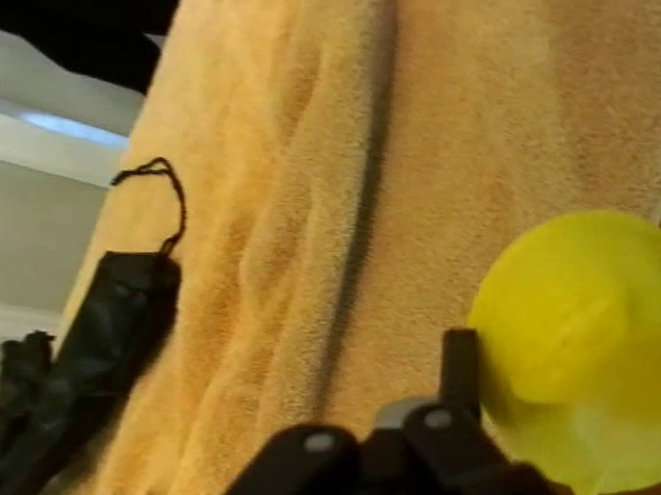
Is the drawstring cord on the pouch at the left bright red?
No, the cord on the pouch is black.
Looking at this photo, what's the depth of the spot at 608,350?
Roughly 13 cm from the viewpoint.
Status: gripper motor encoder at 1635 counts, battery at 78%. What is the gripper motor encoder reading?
1635 counts
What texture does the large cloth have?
Soft and fuzzy, like terry cloth
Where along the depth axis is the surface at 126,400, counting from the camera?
Depth: 60 cm.
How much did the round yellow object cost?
I can't tell its price from the photo.
